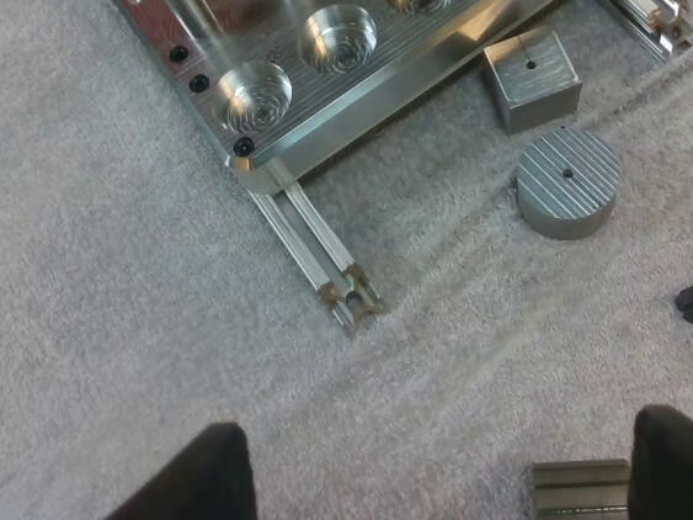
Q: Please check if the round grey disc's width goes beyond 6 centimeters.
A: No.
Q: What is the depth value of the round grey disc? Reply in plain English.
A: It's 36.9 centimeters away.
